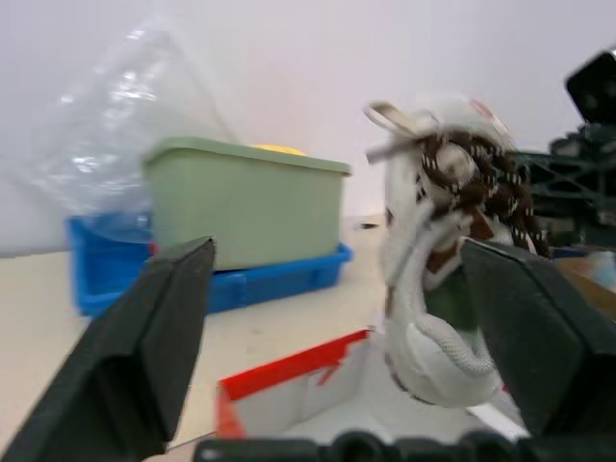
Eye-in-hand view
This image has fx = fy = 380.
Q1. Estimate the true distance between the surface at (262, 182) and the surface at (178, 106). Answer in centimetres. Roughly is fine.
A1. I'd say 21 centimetres.

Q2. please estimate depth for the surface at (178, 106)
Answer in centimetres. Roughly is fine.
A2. Looks like 58 centimetres.

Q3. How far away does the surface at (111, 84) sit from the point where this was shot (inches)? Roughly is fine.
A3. The depth is 21 inches.

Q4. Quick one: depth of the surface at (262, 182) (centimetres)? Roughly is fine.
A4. About 49 centimetres.

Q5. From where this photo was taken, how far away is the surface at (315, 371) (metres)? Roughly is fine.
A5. Maybe 0.33 metres.

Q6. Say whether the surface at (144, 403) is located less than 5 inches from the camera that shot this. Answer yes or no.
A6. Yes

